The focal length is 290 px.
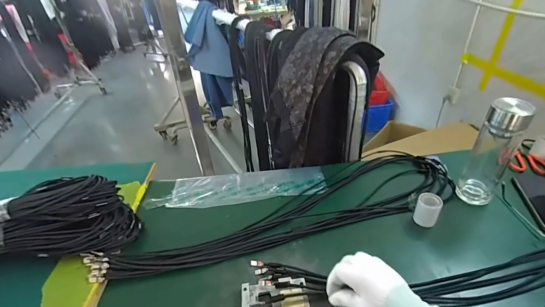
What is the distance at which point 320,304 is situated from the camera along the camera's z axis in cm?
41.7

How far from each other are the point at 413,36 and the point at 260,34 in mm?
1352

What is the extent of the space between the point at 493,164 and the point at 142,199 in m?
0.72

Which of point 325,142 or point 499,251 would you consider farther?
point 325,142

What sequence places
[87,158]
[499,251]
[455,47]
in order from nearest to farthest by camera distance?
[499,251] < [455,47] < [87,158]

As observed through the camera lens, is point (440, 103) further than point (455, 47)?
Yes

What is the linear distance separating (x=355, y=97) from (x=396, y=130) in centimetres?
119.3

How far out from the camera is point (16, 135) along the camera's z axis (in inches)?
83.50

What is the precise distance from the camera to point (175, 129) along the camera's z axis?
2.14 m

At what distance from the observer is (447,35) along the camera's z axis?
149.3cm

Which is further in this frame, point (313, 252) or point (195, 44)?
point (195, 44)

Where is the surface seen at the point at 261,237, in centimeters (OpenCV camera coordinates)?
(-2.0, 15.6, 53.0)

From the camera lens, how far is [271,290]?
441mm

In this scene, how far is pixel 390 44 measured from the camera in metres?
2.06

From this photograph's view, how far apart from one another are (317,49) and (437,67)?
4.439 ft

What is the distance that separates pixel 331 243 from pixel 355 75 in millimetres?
340

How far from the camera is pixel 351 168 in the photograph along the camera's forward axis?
27.24 inches

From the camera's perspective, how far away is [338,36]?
1.980 ft

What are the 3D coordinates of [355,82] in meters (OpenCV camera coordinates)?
(0.172, -0.146, 0.592)

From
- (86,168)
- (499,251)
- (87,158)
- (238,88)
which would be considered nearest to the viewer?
(499,251)

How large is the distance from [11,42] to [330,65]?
2629 mm

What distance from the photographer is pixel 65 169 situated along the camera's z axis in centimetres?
83.7

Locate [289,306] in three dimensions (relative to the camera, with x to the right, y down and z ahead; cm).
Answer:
(2.5, 22.4, 41.5)
